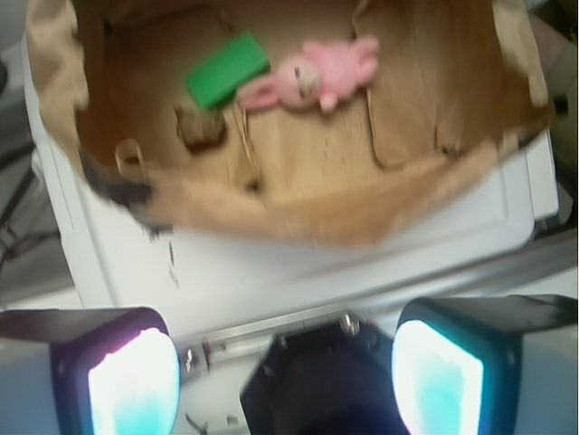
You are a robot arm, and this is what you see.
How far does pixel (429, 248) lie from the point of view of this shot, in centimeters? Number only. 27.2
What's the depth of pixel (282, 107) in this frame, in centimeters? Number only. 24.9
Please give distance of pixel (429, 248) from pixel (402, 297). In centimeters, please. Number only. 5.2
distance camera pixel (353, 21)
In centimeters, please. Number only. 24.0
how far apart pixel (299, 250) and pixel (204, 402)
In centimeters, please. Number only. 17.1
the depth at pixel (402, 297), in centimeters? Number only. 27.3
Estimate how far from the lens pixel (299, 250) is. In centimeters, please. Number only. 27.1
